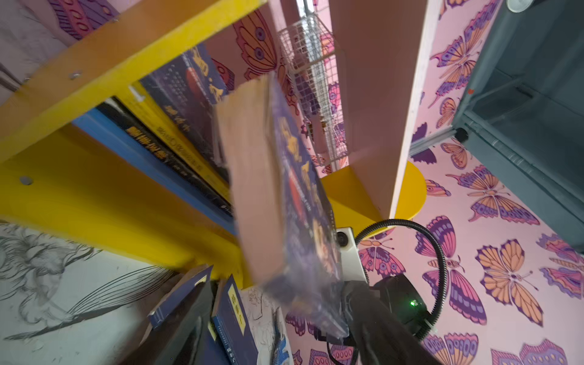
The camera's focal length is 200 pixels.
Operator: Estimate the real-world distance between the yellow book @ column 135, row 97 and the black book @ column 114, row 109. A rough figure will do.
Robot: around 2cm
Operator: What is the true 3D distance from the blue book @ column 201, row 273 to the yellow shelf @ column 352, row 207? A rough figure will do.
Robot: around 39cm
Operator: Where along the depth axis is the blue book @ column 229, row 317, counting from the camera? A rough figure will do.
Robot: around 37cm
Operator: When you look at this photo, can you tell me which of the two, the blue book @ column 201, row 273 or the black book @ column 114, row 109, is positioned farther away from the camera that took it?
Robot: the blue book
